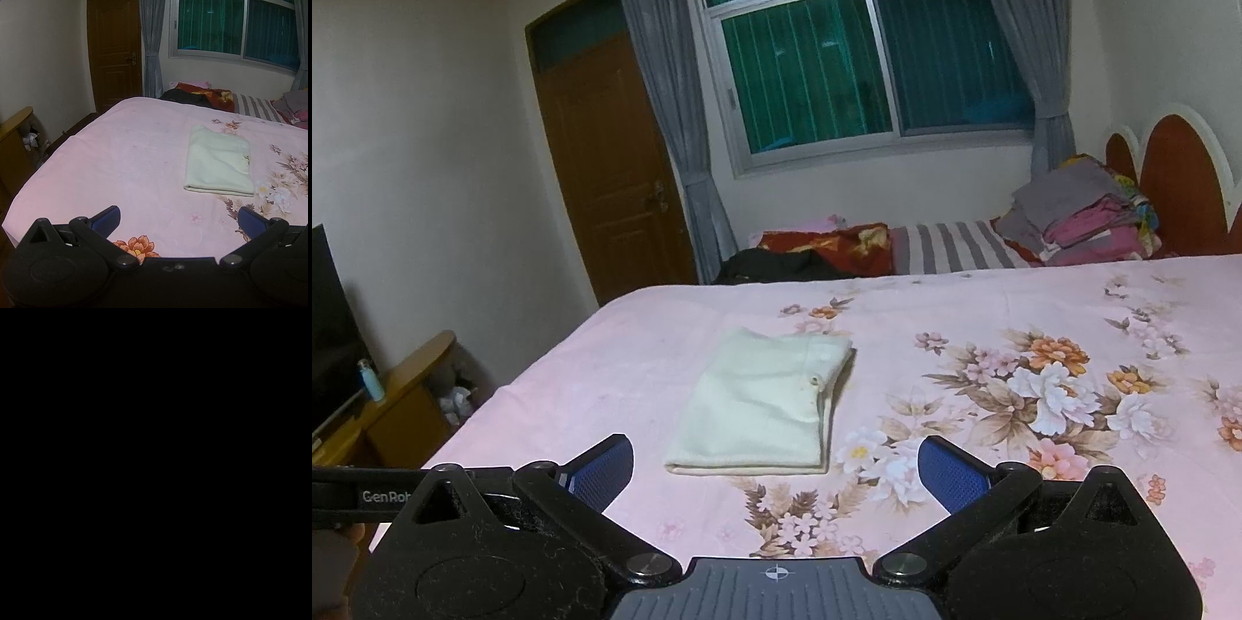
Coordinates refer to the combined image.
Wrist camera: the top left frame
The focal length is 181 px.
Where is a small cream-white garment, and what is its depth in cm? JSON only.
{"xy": [219, 161], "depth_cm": 48.7}
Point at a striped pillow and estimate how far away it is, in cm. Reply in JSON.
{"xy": [257, 106], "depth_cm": 173.9}
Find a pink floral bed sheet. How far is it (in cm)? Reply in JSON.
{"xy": [125, 155], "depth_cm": 53.1}
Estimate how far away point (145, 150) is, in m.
0.56
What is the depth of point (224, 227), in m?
0.36
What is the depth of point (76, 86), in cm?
205.9
